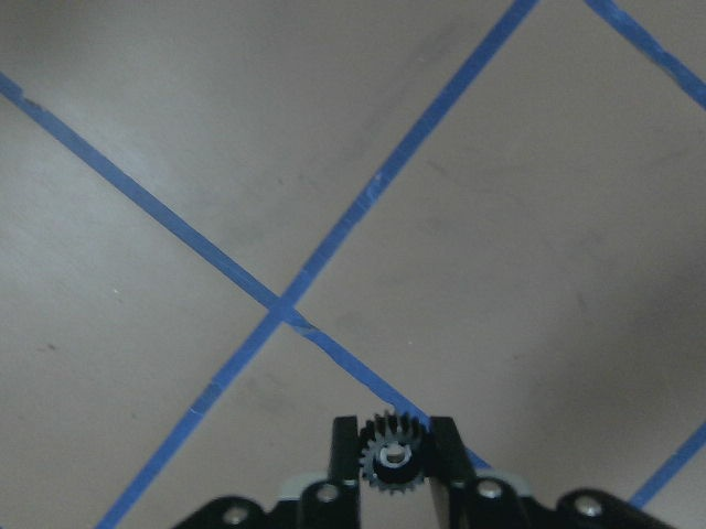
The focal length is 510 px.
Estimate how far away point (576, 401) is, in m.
0.299
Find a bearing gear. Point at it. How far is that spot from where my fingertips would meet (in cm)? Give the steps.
Where the fingertips would meet: pixel (394, 452), depth: about 16.0 cm
Bearing gear: pixel (391, 438), depth: about 14.6 cm
Forward = object depth - fingertip depth = 14.6 - 16.0 = -1.4 cm
Right of the fingertips: about -0.2 cm
Down from the fingertips: about -0.9 cm
Total distance = sqrt(forward^2 + right^2 + down^2) = sqrt((-1.4)^2 + (-0.2)^2 + (-0.9)^2) = 1.7 cm
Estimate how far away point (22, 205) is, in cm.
30.0
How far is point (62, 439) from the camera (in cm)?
32.0
